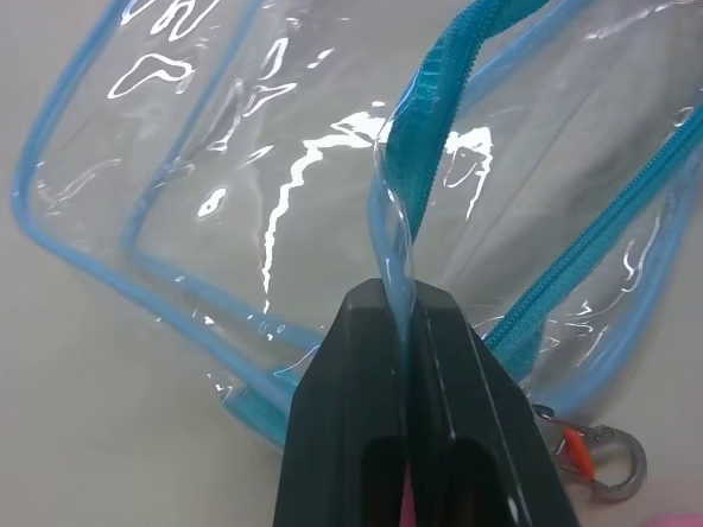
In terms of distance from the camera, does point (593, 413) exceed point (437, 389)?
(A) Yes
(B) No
(A)
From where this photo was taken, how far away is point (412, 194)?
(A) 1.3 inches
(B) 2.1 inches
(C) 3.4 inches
(C)
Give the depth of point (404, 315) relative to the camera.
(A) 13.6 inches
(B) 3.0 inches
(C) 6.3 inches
(B)
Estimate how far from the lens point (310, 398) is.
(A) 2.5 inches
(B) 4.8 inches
(A)
